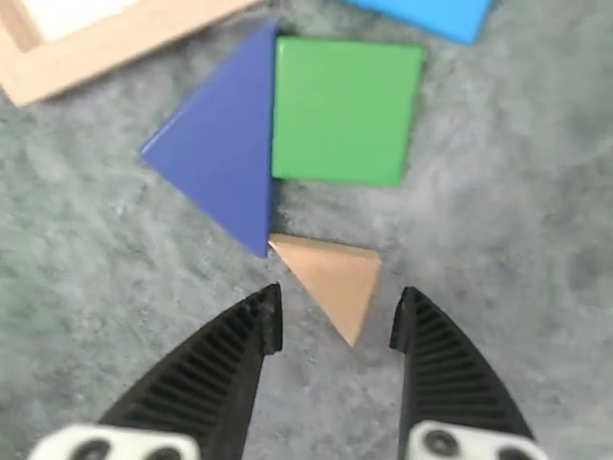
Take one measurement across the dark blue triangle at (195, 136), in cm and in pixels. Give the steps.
Actual size ≈ 3.0 cm
Edges: (154, 135), (271, 139)
Apparent size = sqrt((271 - 154)^2 + (139 - 135)^2) = 117 px
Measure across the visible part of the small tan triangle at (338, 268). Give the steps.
Actual size ≈ 2.2 cm
Edges: (308, 292), (363, 249)
Apparent size = sqrt((363 - 308)^2 + (292 - 249)^2) = 70 px
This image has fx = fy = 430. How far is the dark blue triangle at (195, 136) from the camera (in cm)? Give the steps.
Distance from the camera = focal length * actual size / apparent size = 430 * 3.0 / 117 = 11.0 cm
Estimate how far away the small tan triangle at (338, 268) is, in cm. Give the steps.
Distance from the camera = focal length * actual size / apparent size = 430 * 2.2 / 70 = 13.5 cm
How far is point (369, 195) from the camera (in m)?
0.128
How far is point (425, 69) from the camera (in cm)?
11.3
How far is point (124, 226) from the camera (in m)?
0.131
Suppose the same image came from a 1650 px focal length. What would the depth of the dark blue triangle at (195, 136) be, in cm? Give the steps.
Distance from the camera = focal length * actual size / apparent size = 1650 * 3.0 / 117 = 42.3 cm
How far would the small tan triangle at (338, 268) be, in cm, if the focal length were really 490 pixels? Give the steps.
Distance from the camera = focal length * actual size / apparent size = 490 * 2.2 / 70 = 15.4 cm
